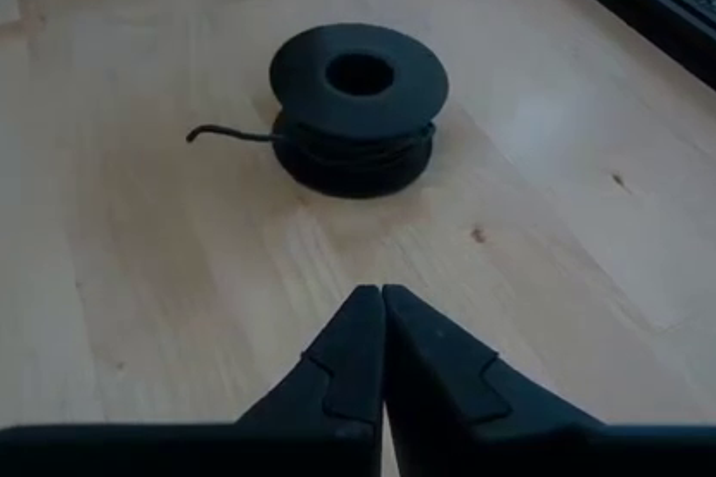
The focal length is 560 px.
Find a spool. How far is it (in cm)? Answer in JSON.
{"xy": [358, 99], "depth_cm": 20.9}
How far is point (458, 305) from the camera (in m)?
0.19
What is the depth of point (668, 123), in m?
0.25
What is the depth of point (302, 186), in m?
0.22
